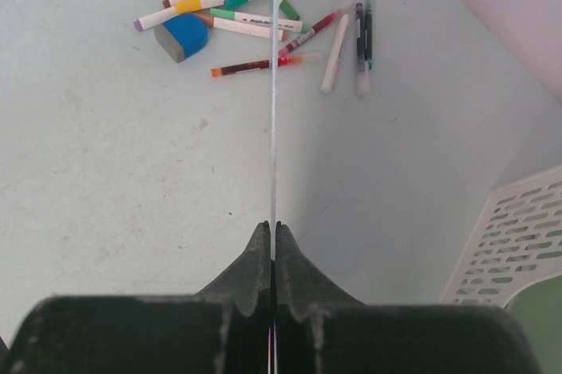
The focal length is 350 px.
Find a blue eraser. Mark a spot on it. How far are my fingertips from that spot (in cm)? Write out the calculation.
Where the fingertips would meet: pixel (272, 230), depth: about 14.9 cm
Blue eraser: pixel (180, 35), depth: about 39.1 cm
Ahead = object depth - fingertip depth = 39.1 - 14.9 = 24.2 cm
Right of the fingertips: about -10.8 cm
Down from the fingertips: about -19.5 cm
Distance = sqrt(ahead^2 + right^2 + down^2) = sqrt(24.2^2 + (-10.8)^2 + (-19.5)^2) = 32.9 cm
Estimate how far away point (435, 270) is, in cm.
38.4
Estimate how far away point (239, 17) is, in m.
0.425
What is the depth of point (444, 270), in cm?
38.6
